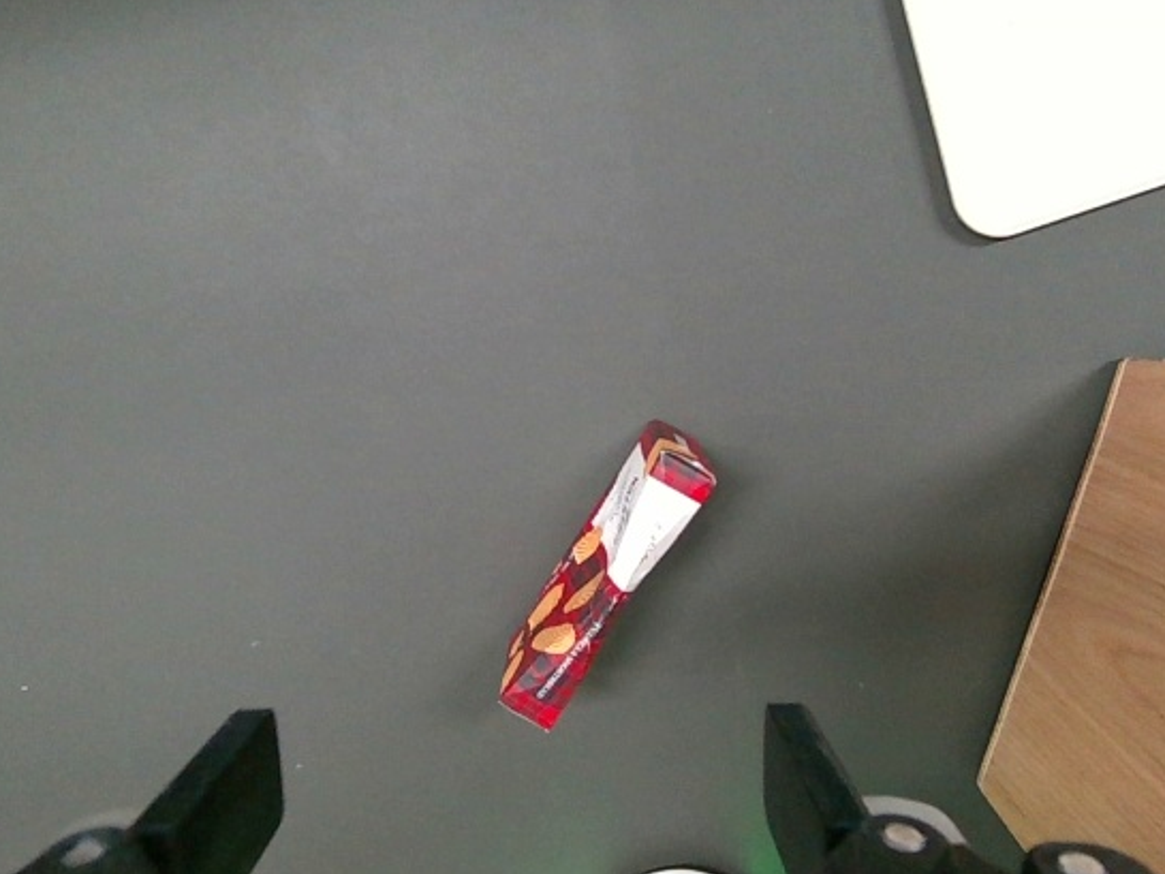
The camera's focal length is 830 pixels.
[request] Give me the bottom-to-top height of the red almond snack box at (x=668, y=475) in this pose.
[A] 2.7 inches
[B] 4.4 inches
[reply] B
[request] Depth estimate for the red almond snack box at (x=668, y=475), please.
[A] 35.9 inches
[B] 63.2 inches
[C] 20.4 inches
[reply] C
